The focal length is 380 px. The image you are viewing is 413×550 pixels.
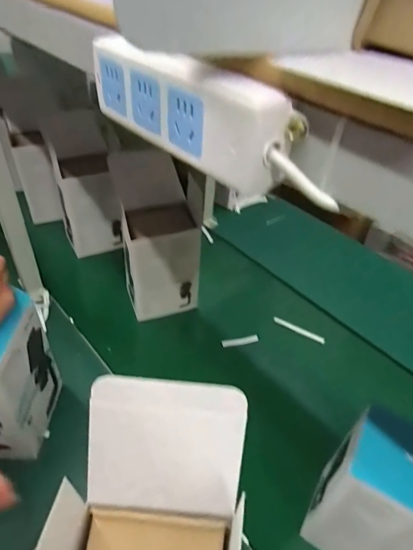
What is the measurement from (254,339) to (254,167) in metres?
0.693

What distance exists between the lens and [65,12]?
35.6 cm

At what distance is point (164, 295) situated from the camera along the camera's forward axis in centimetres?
85.9

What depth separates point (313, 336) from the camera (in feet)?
2.877

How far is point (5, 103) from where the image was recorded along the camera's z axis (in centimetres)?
124.0

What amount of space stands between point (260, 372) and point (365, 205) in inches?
26.95

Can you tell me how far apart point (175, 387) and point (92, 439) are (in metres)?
0.094

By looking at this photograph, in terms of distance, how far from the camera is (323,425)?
29.22 inches

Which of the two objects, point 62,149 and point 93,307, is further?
point 62,149

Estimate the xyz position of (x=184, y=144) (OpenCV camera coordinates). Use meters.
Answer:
(-0.013, -0.081, 0.238)

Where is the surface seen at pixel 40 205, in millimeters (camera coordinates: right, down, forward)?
(-504, -208, 1167)

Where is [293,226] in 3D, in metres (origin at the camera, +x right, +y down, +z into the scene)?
(0.271, -0.151, 1.178)

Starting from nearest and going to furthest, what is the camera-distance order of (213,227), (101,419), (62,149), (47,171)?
(101,419) → (47,171) → (213,227) → (62,149)

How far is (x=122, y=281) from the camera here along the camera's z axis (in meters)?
1.074

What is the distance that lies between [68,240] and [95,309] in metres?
0.216

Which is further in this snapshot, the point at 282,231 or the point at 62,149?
the point at 62,149

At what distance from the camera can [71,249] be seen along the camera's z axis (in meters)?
1.082

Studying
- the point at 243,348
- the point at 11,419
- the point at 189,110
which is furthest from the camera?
the point at 243,348

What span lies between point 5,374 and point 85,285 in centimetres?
59.5

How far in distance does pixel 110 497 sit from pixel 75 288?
0.792 metres

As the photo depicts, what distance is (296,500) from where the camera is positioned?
0.689 metres

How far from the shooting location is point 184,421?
34.7cm

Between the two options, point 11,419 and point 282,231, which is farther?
point 282,231
